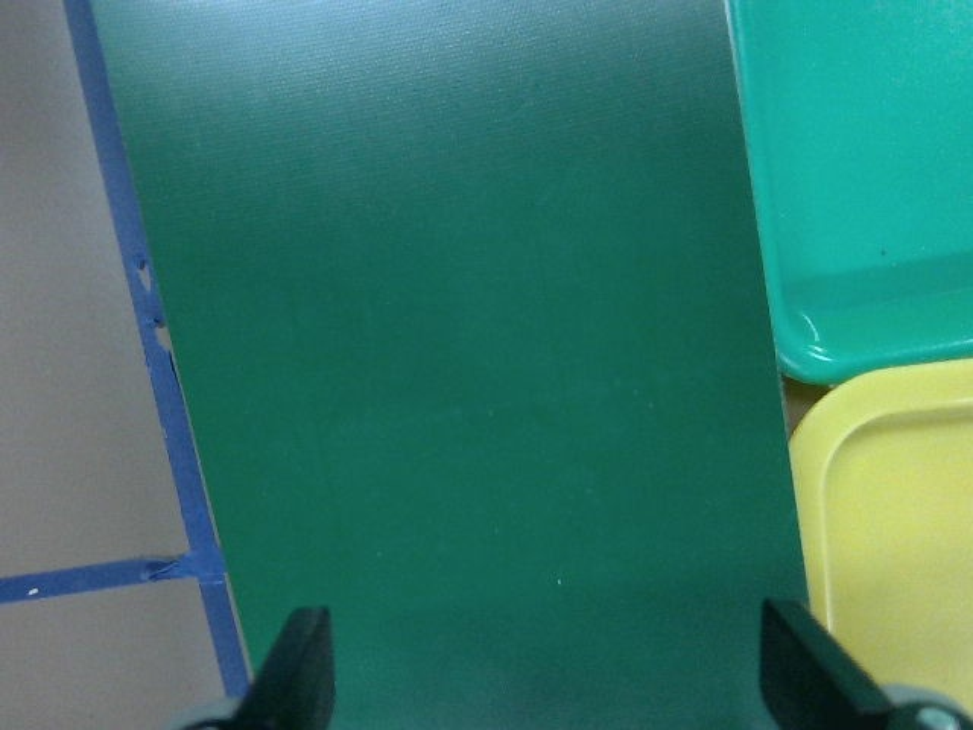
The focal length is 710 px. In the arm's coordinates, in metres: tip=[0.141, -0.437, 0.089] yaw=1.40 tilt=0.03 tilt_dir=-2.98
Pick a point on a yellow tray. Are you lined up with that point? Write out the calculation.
Yellow tray: at (884, 449)
Going straight down, the gripper lands at: (536, 579)
Error right in the image ≈ 0.125 m
Error up in the image ≈ 0.018 m
Image right, in the arm's axes = (cos(yaw), sin(yaw)) = (cos(1.40), sin(1.40)) = (0.170, 0.985)
Image up, in the arm's axes = (-sin(yaw), cos(yaw)) = (-0.985, 0.170)
Move = error right × image right + error up × image up = 0.125 × (0.170, 0.985) + 0.018 × (-0.985, 0.170) = (0.004, 0.126) m
New position = tip + move = (0.141, -0.437) + (0.004, 0.126) = (0.145, -0.311) m
Length of the move = √(0.004² + 0.126²) = 0.126 m
Lined up (within 0.02 m)? 0.126 ≥ 0.02, so no
